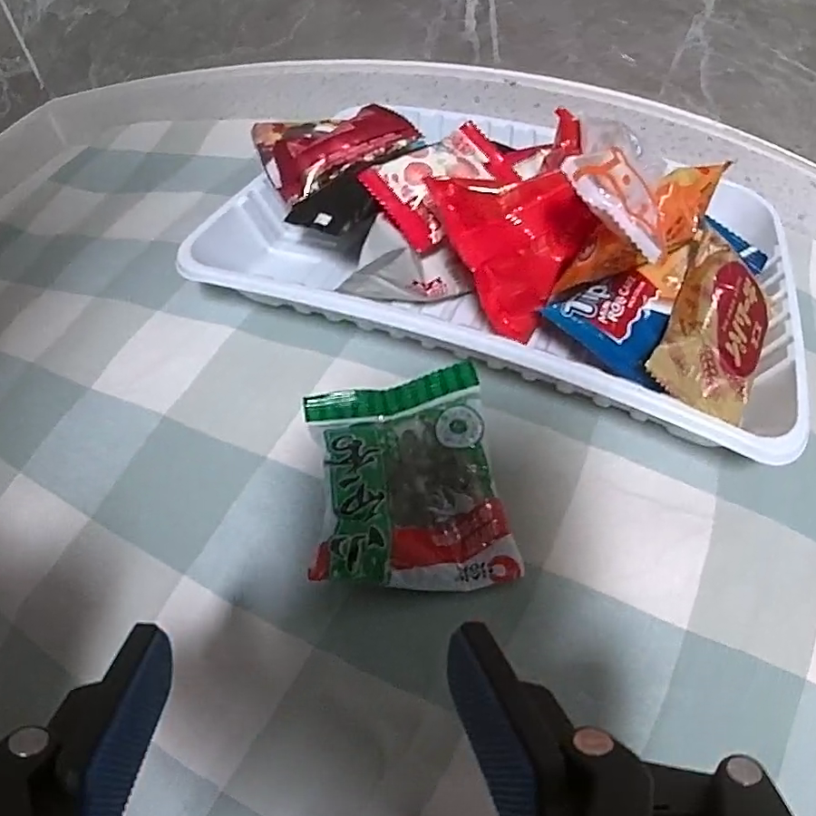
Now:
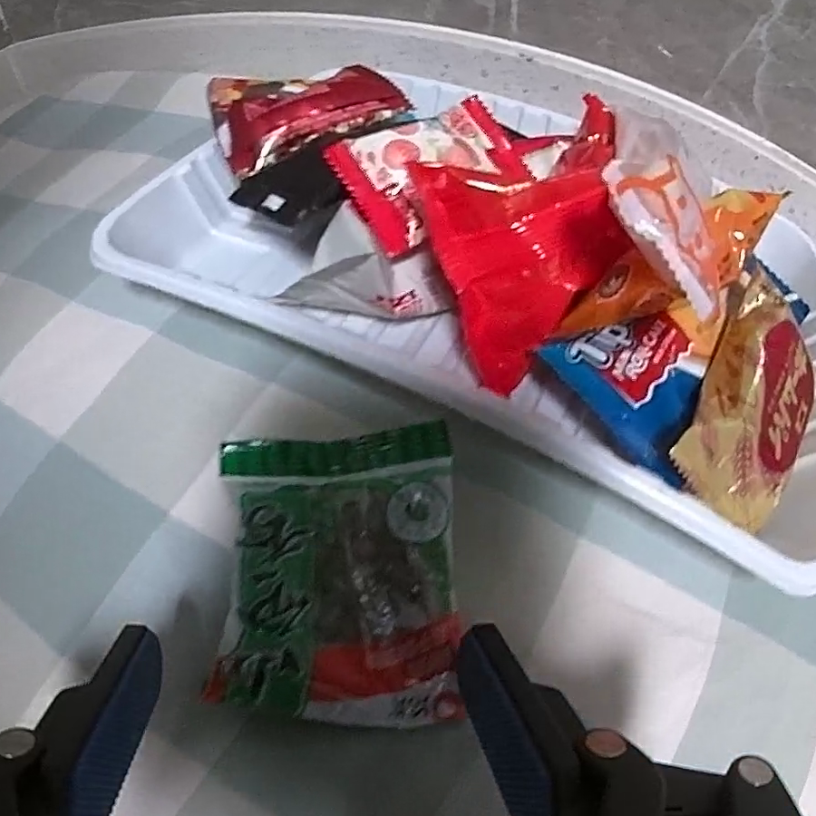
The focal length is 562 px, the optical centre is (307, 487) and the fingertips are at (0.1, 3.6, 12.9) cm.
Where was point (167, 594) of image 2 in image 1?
[269, 517]
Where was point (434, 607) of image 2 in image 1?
[480, 493]
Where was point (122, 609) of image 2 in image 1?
[232, 533]
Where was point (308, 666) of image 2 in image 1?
[389, 543]
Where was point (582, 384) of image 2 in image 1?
[578, 332]
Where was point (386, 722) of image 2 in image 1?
[454, 586]
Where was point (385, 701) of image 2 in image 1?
[451, 569]
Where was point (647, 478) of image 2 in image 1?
[632, 385]
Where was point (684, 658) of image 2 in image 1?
[687, 529]
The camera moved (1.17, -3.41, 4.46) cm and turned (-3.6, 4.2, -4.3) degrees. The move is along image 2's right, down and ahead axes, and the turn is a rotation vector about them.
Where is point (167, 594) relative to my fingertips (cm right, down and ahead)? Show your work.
In image 1: (269, 517)
Lens distortion: small
With the camera's turn undone = (269, 517) rotated by (3.6, -4.2, 4.3) degrees = (227, 477)
Disparity in y = 477 − 594 = -117 px
Pixels from centre = 477 − 487 = -10 px
Depth = (focal length × move down − pixels from centre × move ahead) ÷ disparity = (562 × (-3.41) − (-10) × 4.46) ÷ (-117) = (-1916.42 − (-44.6)) ÷ (-117) = -1871.82 ÷ (-117) = 16.0 cm
Right of the camera ≈ -4.2 cm
Down from the camera ≈ 3.2 cm
Offset = (right, down, depth) − fingertips = (-4.2, 3.2, 16.0) − (0.1, 3.6, 12.9) = (-4.3, -0.4, 3.1) cm
Between the fingers? no
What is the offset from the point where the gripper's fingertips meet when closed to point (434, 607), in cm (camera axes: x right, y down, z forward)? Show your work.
In image 1: (480, 493)
Lens distortion: small
With the camera's turn undone = (480, 493) rotated by (3.6, -4.2, 4.3) degrees = (436, 469)
Disparity in y = 469 − 607 = -138 px
Pixels from centre = 469 − 487 = -18 px
Depth = (focal length × move down − pixels from centre × move ahead) ÷ disparity = (562 × (-3.41) − (-18) × 4.46) ÷ (-138) = (-1916.42 − (-80.28)) ÷ (-138) = -1836.14 ÷ (-138) = 13.3 cm
Right of the camera = (x − centre x) × depth ÷ focal length = (434 − 307) × 13.3 ÷ 562 = 3.0 cm
Down from the camera = (y − centre y) × depth ÷ focal length = (607 − 487) × 13.3 ÷ 562 = 2.8 cm
Offset = (right, down, depth) − fingertips = (3.0, 2.8, 13.3) − (0.1, 3.6, 12.9) = (2.9, -0.8, 0.4) cm
Between the fingers? maybe
